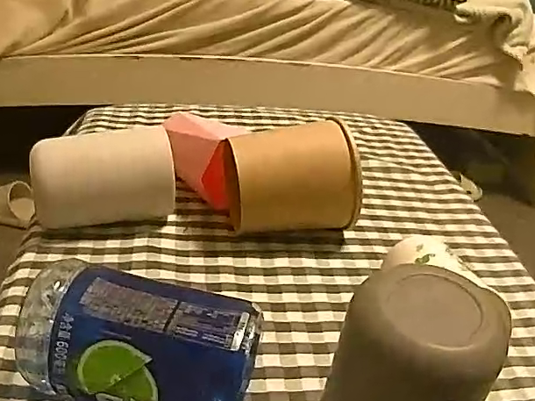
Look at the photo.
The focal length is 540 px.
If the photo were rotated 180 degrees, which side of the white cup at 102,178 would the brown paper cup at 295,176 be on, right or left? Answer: left
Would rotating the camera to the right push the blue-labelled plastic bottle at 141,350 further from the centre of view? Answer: yes
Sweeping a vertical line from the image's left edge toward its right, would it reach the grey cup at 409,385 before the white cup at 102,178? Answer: no
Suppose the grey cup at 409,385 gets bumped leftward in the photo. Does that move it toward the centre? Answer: yes
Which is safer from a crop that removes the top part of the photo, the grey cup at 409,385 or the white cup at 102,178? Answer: the grey cup
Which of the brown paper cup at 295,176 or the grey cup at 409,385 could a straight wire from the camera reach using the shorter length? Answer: the grey cup
